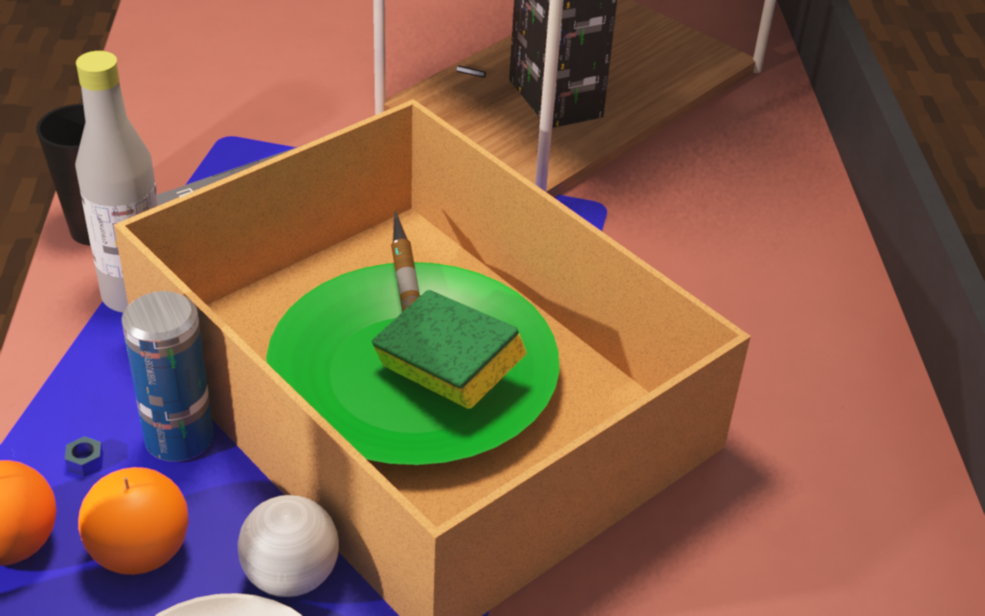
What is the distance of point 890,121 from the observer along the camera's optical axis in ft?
4.112

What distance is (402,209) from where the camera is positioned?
1.274m

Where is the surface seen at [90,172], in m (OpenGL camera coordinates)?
(-0.319, 0.107, -1.066)

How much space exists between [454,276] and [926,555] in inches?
17.78

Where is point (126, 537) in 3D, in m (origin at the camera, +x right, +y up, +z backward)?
(-0.248, -0.155, -0.909)

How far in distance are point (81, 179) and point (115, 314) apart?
13.5 centimetres

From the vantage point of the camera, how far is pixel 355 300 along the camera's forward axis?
115.9 cm

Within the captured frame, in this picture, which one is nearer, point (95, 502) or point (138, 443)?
point (95, 502)

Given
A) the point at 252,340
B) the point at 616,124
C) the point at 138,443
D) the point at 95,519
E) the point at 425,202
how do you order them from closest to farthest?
the point at 95,519, the point at 138,443, the point at 252,340, the point at 425,202, the point at 616,124

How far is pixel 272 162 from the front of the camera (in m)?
1.128

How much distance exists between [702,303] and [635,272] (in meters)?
0.066

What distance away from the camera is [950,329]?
3.606ft

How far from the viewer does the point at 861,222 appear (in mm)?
1304

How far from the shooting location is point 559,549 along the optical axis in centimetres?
96.7

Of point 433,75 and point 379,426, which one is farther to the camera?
point 433,75

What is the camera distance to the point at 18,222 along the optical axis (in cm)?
246.8

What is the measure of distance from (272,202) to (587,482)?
0.394 m

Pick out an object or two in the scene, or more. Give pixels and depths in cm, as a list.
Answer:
- plate (386, 399): 108.4 cm
- marker (404, 265): 115.8 cm
